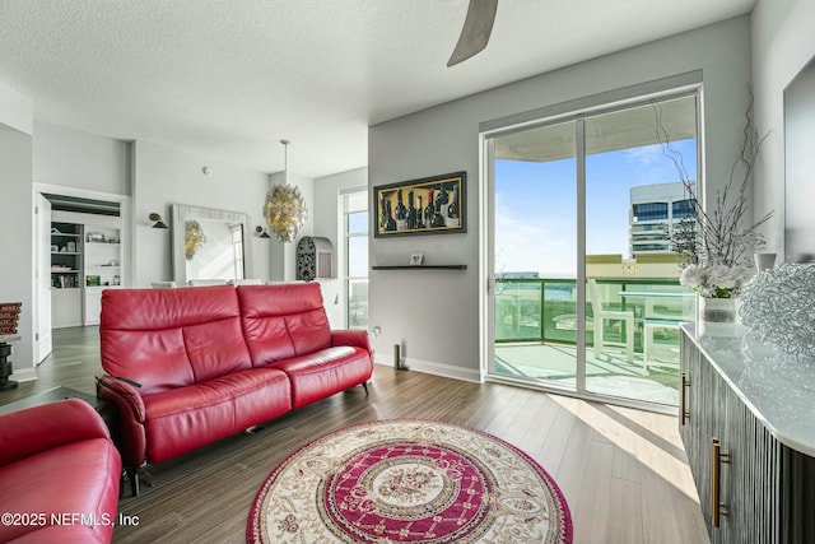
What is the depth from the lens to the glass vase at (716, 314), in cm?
193.0
